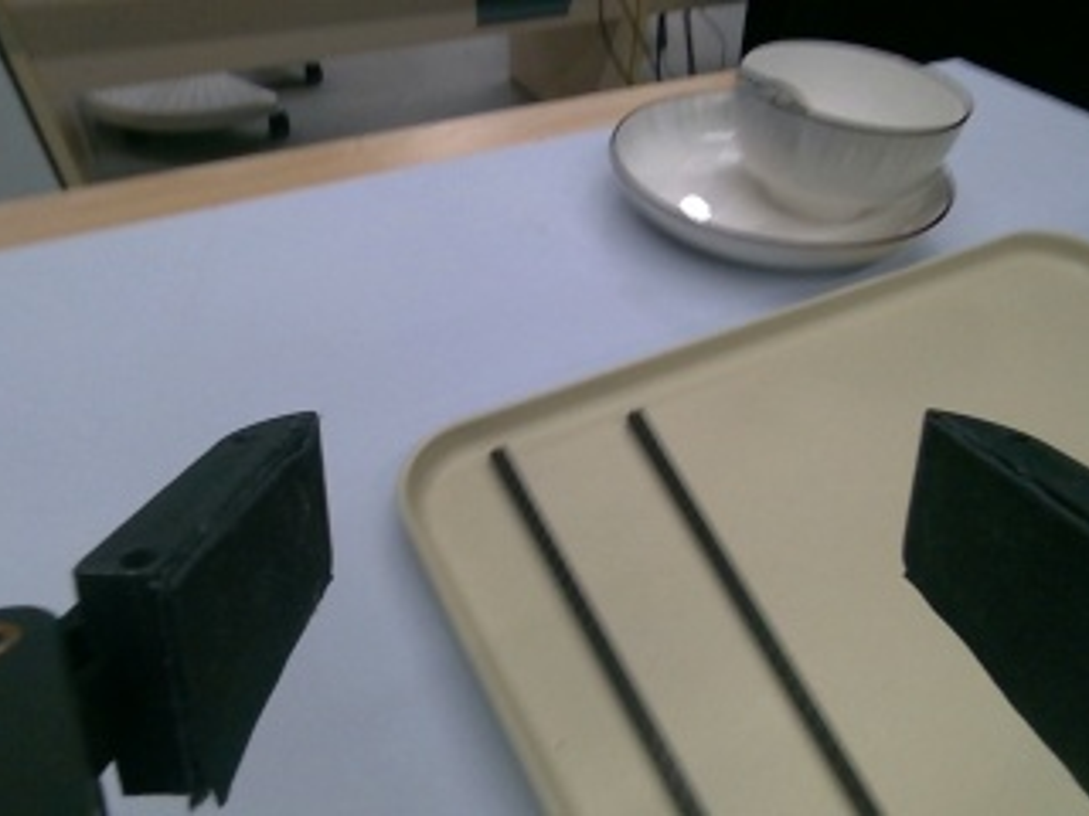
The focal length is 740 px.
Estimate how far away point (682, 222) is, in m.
0.35
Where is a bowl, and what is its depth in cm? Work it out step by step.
Location: (818, 158)
Edges: (736, 130), (961, 130)
Size in pixels = 961 - 736 = 225 px
Physical size: about 10.1 cm
Distance from the camera = focal length * physical size / size in pixels = 740 * 10.1 / 225 = 33.2 cm
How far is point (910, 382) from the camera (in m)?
0.31
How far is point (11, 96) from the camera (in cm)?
114.7
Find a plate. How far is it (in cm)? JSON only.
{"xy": [689, 185], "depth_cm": 41.8}
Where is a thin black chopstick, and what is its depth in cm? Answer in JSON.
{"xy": [784, 671], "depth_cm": 21.6}
